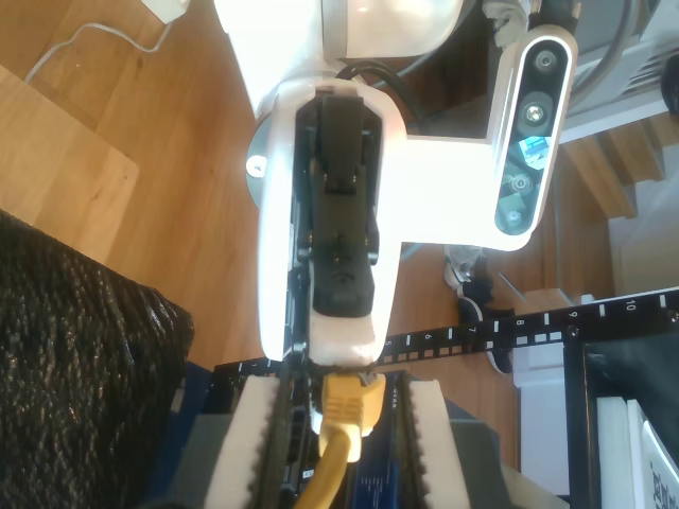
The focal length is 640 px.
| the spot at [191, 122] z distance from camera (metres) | 2.16 |
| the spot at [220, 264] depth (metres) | 2.13 |
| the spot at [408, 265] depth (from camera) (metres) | 2.97 |
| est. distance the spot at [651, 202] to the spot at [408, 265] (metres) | 2.42 |
